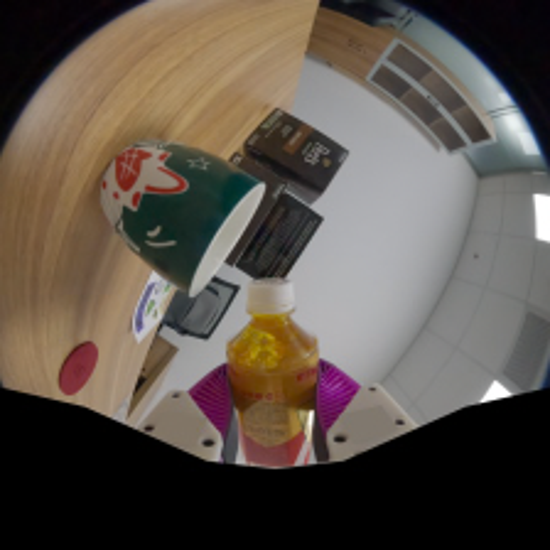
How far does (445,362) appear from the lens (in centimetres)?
125.4

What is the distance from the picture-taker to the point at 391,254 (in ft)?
5.209

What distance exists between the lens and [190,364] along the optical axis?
5.522ft

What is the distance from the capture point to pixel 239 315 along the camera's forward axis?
1607 mm

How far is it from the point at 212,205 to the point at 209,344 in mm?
1751

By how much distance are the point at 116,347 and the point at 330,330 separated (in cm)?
163.0

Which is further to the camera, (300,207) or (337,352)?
(337,352)

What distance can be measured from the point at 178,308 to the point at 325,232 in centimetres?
113.0

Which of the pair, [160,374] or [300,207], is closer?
[300,207]

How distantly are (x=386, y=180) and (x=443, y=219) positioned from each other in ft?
2.432

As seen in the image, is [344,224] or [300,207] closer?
[300,207]

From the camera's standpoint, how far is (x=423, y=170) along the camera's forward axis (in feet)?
4.781

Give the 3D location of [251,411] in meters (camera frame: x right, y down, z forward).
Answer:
(-0.014, 0.077, 0.101)

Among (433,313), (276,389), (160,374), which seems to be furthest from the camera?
(433,313)

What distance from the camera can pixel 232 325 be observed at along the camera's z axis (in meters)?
1.620

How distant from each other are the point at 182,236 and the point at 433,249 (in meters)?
2.129

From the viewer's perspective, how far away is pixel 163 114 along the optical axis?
10.6 cm

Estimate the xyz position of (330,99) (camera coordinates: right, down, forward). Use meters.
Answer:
(0.469, -1.519, 1.345)

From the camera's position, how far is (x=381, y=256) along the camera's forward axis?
159.0cm

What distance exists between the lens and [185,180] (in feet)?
0.312

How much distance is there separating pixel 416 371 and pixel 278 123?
7.030 ft

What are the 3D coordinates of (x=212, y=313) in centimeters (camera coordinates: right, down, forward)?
(-37.9, 23.2, 121.9)

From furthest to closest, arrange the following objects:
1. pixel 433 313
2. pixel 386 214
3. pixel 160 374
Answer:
pixel 433 313 → pixel 386 214 → pixel 160 374
